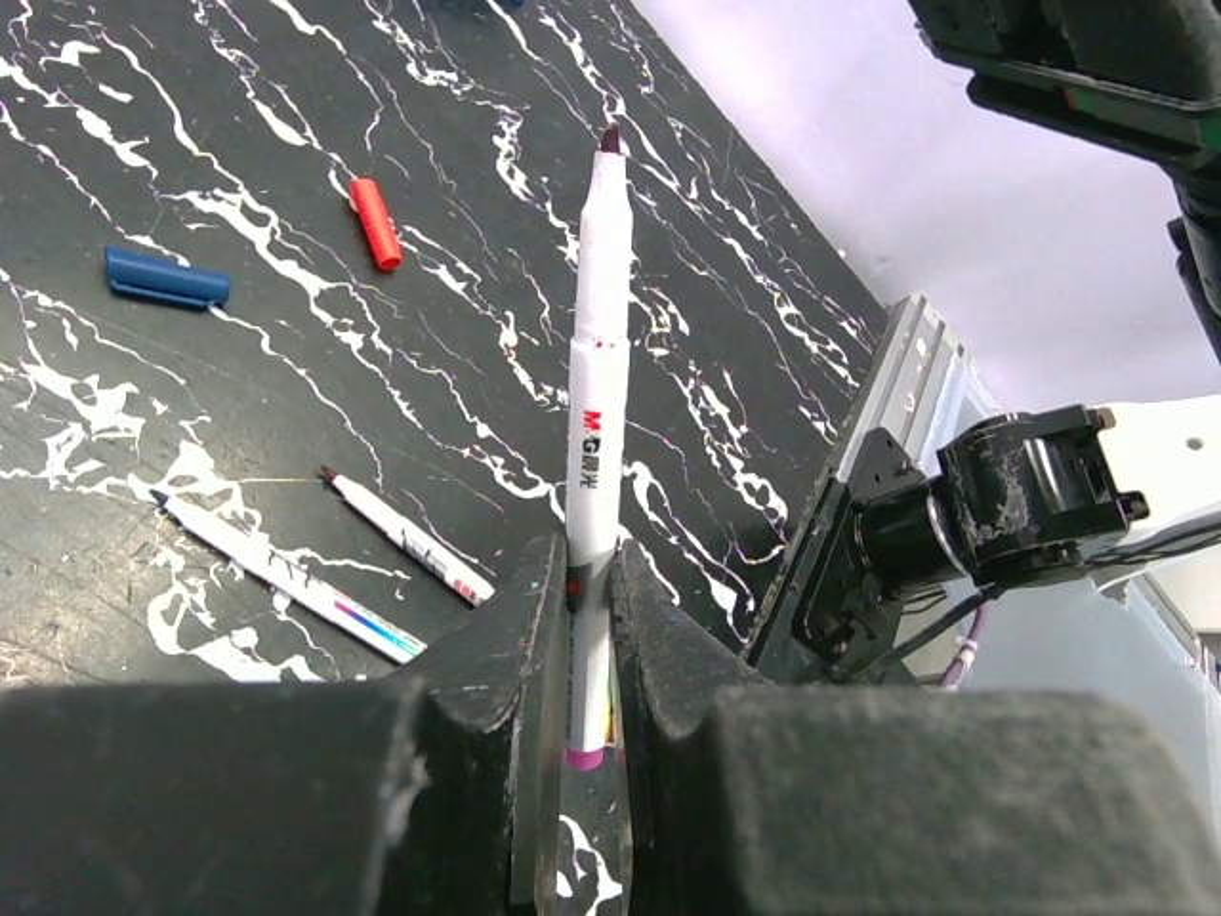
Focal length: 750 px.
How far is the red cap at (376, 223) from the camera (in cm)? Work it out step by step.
Actual size ≈ 4.5 cm
Edge pixels: (359, 177), (393, 268)
Size in the image = √((393 - 359)² + (268 - 177)²) = 97 px
Distance = focal length × actual size / size in the image = 750 × 4.5 / 97 = 34.8 cm
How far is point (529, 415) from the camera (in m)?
0.362
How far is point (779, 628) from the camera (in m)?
0.409
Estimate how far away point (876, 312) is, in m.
0.617
